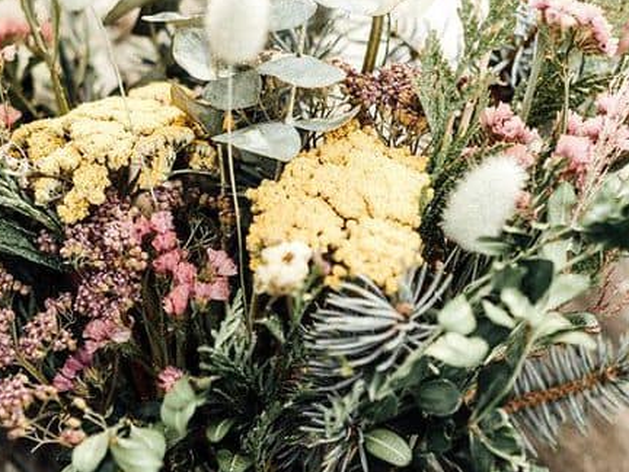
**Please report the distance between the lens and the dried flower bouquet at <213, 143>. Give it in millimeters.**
539 millimeters

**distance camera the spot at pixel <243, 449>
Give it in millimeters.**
533 millimeters

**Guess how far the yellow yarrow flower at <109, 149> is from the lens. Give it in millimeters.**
501 millimeters

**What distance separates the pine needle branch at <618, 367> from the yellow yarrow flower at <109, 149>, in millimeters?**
164 millimeters

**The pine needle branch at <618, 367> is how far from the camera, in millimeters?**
526 millimeters

